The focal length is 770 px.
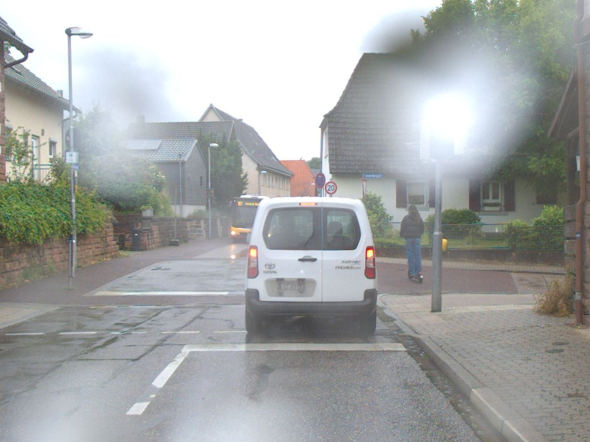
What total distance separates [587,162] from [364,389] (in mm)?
4005

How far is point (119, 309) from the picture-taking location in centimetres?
1356

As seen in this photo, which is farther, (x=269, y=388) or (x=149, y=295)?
(x=149, y=295)

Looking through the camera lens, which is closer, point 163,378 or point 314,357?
point 163,378

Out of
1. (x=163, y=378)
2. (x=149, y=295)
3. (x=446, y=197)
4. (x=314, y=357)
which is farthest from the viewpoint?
(x=446, y=197)

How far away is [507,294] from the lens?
1555cm

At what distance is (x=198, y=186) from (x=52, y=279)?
128 feet

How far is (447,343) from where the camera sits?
891 cm

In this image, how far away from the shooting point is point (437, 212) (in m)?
36.4

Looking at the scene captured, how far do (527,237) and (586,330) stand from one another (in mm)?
16943

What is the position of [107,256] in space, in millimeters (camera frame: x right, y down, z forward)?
(-6171, 1125, 25810)

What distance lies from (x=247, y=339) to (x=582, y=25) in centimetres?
574

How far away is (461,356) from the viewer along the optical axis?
7.86 metres

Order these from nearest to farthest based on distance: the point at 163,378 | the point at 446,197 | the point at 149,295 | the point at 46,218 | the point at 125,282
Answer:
the point at 163,378, the point at 149,295, the point at 125,282, the point at 46,218, the point at 446,197

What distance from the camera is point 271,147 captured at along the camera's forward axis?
32.9 ft

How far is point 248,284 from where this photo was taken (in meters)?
10.1

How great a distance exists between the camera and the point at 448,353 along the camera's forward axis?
8.04m

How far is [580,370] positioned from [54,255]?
628 inches

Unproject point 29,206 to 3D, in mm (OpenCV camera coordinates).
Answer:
(-6276, -323, 18643)

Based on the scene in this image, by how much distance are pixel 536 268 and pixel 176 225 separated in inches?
918

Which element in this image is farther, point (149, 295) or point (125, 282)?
point (125, 282)

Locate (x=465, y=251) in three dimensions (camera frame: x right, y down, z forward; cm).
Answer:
(582, 101, 2608)

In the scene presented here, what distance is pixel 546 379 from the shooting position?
6.67 metres
